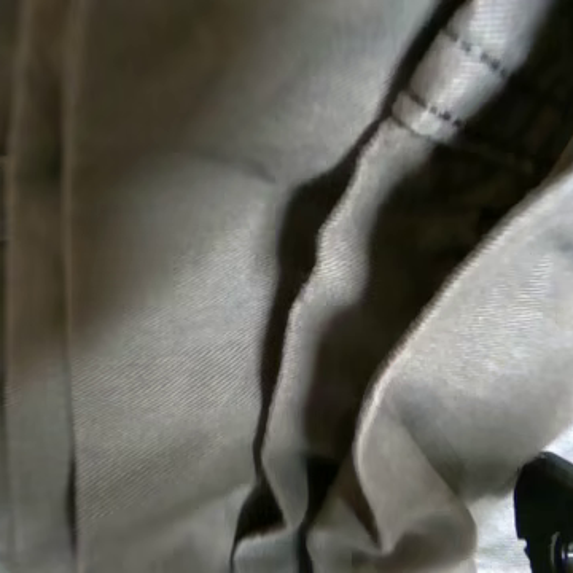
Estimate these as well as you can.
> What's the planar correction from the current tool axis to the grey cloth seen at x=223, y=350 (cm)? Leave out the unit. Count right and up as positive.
[-0.8, +2.6]
